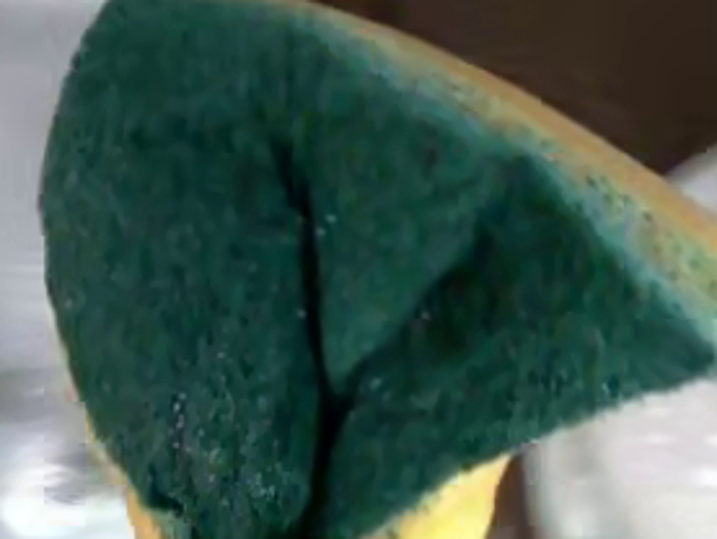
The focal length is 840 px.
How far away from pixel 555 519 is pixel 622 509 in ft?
0.071

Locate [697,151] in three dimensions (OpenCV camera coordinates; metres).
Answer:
(0.103, -0.036, 0.266)

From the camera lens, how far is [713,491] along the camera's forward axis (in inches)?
10.65

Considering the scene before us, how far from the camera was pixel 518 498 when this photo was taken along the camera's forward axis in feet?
0.881

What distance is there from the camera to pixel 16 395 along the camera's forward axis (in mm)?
258

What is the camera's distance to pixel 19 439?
0.848 feet

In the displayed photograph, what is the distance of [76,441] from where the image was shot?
0.848 feet

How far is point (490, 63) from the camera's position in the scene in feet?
0.860

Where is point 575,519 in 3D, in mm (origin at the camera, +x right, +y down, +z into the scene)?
(68, 79, 269)

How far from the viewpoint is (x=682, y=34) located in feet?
0.865

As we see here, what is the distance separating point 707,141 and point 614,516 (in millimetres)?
120

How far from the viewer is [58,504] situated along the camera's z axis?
259 mm
